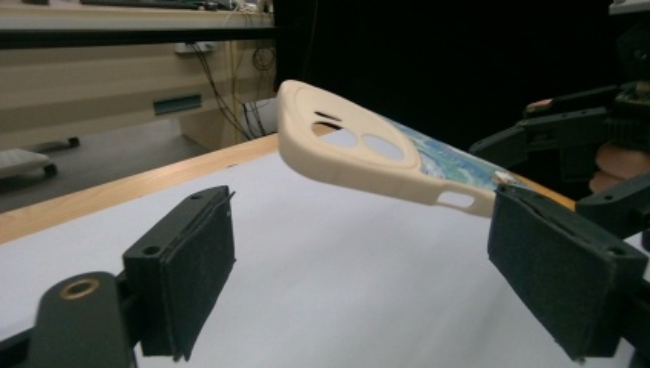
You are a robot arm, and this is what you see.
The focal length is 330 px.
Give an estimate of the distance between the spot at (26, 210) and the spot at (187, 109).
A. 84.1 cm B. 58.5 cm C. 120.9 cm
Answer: C. 120.9 cm
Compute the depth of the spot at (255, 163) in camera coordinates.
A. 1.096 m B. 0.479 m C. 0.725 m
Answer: B. 0.479 m
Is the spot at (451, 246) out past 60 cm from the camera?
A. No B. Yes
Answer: A. No
